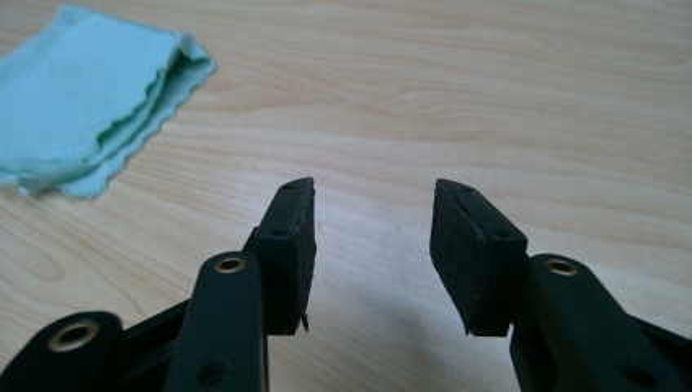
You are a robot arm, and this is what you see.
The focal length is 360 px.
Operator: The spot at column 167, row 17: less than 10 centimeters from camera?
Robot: no
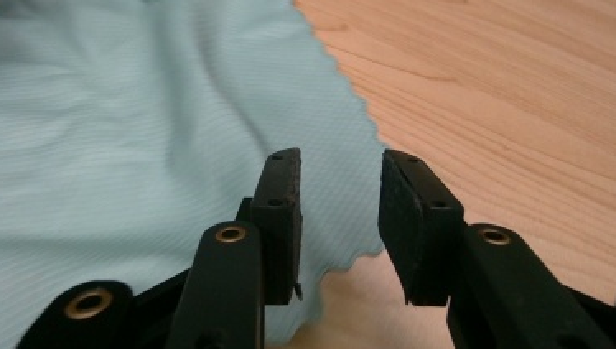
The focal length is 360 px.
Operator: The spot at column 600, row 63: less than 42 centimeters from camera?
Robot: yes
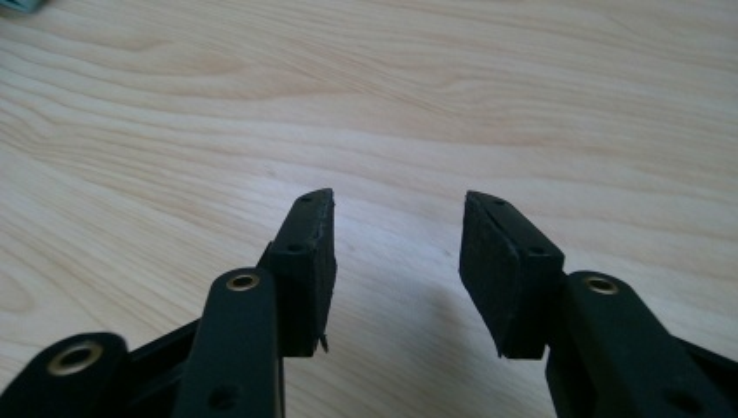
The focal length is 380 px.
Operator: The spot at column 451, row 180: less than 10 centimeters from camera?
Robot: no
